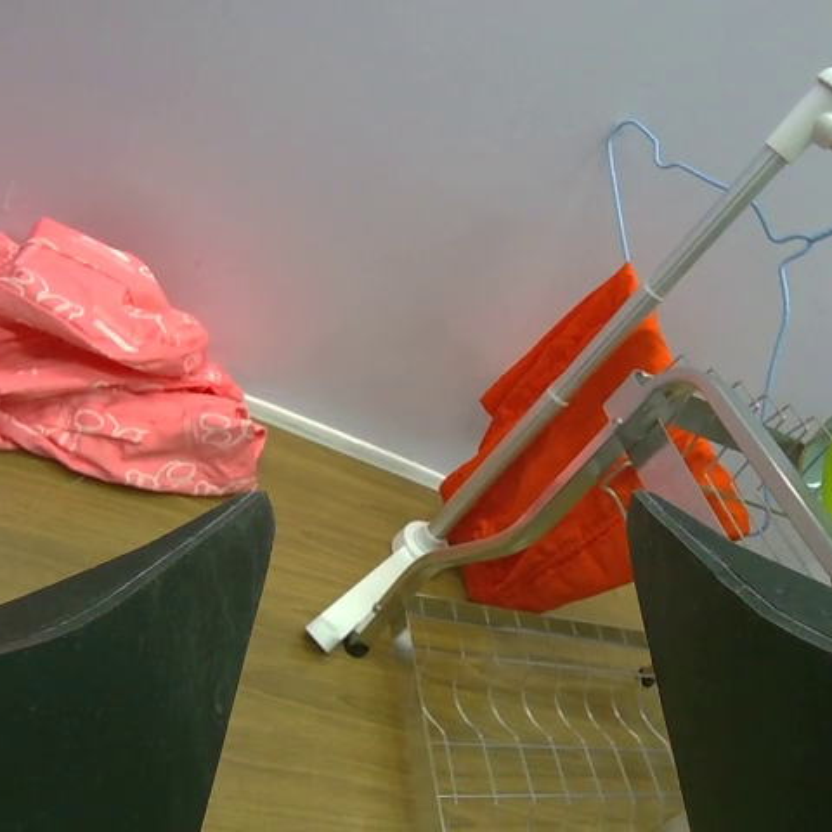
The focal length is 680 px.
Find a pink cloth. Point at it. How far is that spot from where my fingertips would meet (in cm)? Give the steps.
Where the fingertips would meet: at (446, 510), depth ≈ 14.9 cm
Pink cloth: at (58, 354), depth ≈ 56.8 cm
Ahead = object depth - fingertip depth = 56.8 - 14.9 = 41.9 cm
Right of the fingertips ≈ -34.6 cm
Down from the fingertips ≈ -7.8 cm
Distance = √(ahead² + right² + down²) = √(41.9² + (-34.6)² + (-7.8)²) = 54.9 cm
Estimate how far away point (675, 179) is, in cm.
67.0
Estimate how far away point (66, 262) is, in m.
0.56
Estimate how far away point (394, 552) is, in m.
0.71
